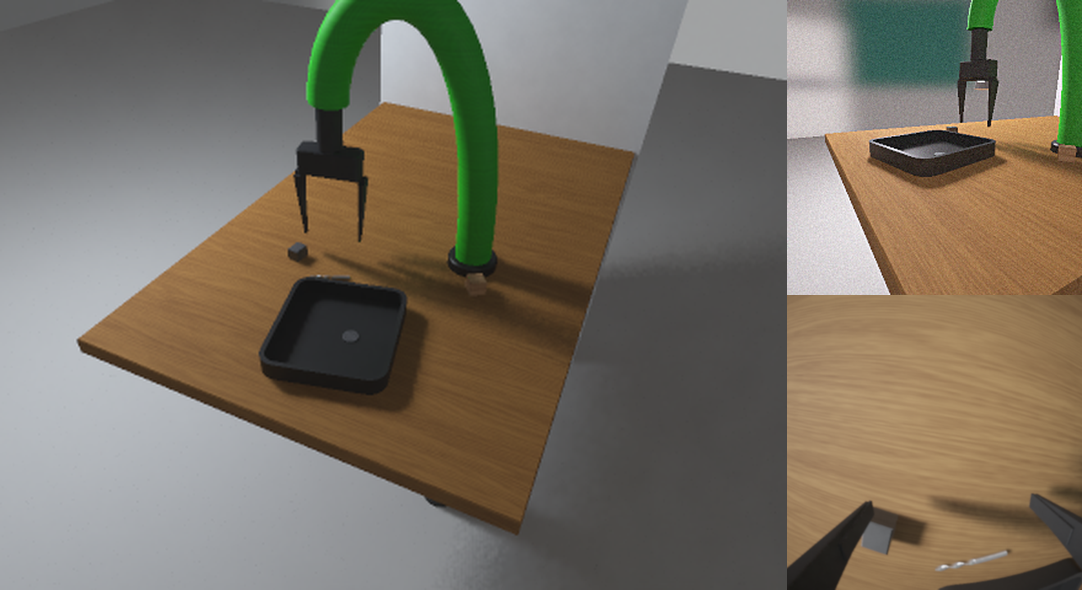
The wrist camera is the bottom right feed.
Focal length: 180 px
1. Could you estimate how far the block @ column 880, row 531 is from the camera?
The block @ column 880, row 531 sits about 118 mm away.
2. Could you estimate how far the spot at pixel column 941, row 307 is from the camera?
The spot at pixel column 941, row 307 sits about 114 mm away.
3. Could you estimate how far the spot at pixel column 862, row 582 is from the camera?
The spot at pixel column 862, row 582 sits about 156 mm away.
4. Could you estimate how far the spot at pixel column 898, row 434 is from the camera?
The spot at pixel column 898, row 434 sits about 130 mm away.
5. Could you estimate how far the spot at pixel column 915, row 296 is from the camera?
The spot at pixel column 915, row 296 sits about 113 mm away.
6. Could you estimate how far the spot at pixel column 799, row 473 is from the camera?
The spot at pixel column 799, row 473 sits about 137 mm away.
